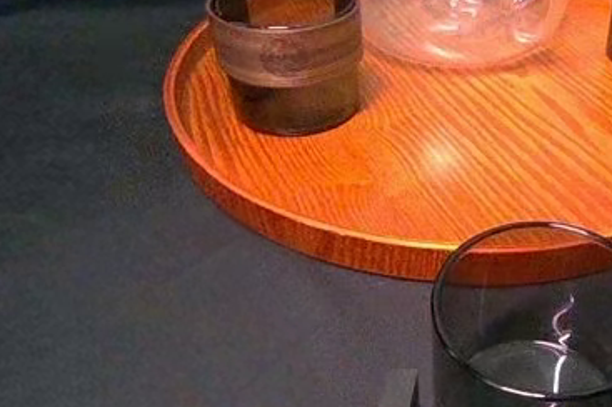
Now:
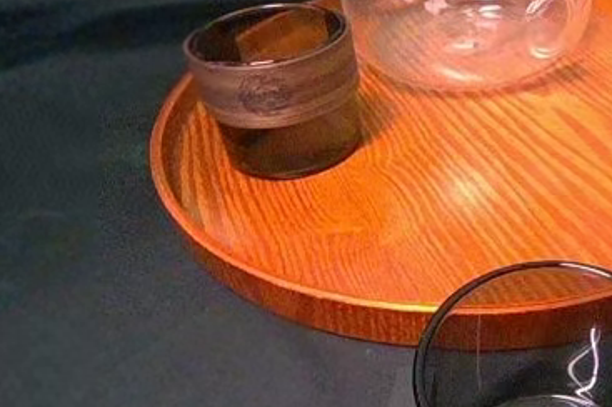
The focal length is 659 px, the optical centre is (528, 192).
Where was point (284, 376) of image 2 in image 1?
[308, 300]
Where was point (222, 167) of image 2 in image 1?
[230, 122]
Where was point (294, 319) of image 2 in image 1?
[313, 254]
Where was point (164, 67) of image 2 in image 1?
[155, 27]
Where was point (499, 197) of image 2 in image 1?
[487, 161]
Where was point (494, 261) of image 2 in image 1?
[487, 213]
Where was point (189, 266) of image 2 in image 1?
[208, 207]
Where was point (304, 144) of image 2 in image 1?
[312, 104]
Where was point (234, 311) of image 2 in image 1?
[255, 246]
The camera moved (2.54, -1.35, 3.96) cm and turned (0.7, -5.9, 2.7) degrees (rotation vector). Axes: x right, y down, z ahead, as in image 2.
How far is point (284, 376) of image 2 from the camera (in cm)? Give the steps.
In image 1: (308, 300)
Lens distortion: small
With the camera's turn undone = (308, 300) rotated by (-0.7, 5.9, -2.7) degrees = (386, 314)
Parallax in x = 386 - 284 = 102 px
Pixels from centre = 386 - 528 = -142 px
Depth = (focal length * move right - pixels from centre * move ahead) / parallax = (659 * 2.54 - (-142) * 3.96) / 102 = (1673.86 - (-562.32)) / 102 = 2236.18 / 102 = 21.9 cm
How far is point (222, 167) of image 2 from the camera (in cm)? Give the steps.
In image 1: (230, 122)
Lens distortion: small
With the camera's turn undone = (230, 122) rotated by (-0.7, 5.9, -2.7) degrees = (306, 145)
Parallax in x = 306 - 222 = 84 px
Pixels from centre = 306 - 528 = -222 px
Depth = (focal length * move right - pixels from centre * move ahead) / parallax = (659 * 2.54 - (-222) * 3.96) / 84 = (1673.86 - (-879.12)) / 84 = 2552.98 / 84 = 30.4 cm
